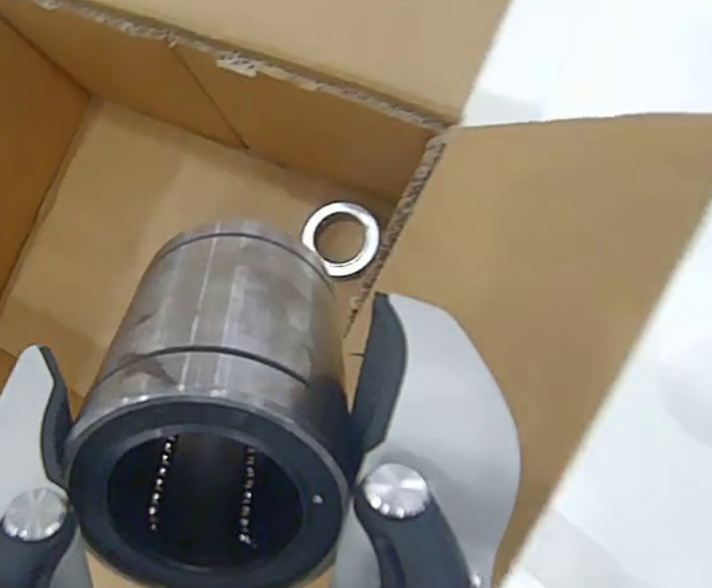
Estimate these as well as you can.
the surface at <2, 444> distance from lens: 9.1 cm
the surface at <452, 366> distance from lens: 10.2 cm
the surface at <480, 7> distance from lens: 27.7 cm
